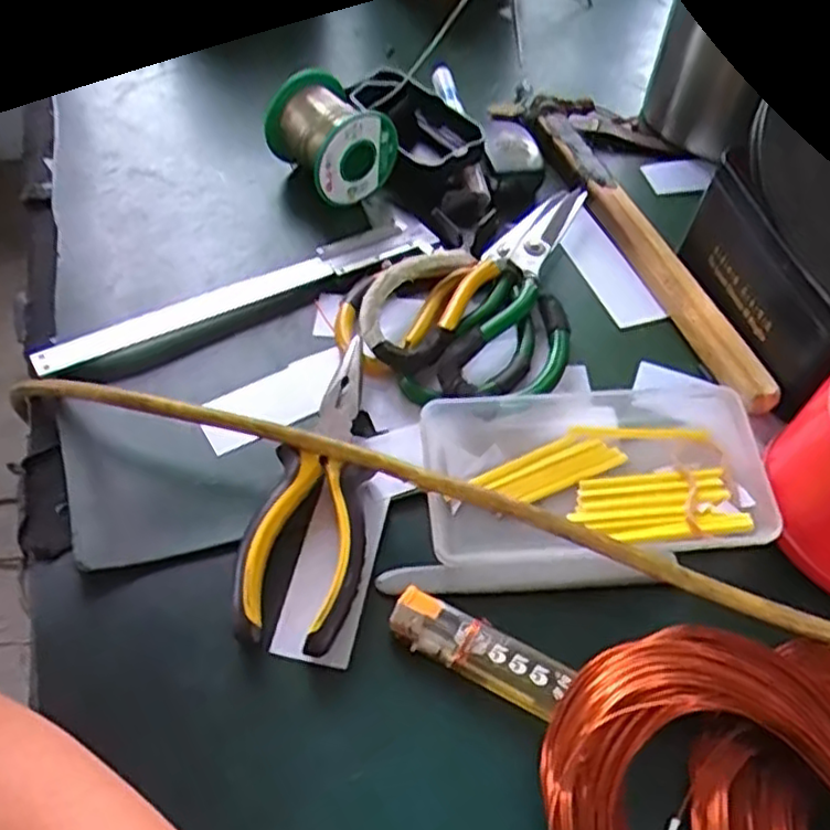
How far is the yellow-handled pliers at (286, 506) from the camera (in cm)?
34.5
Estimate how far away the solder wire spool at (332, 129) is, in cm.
47.8
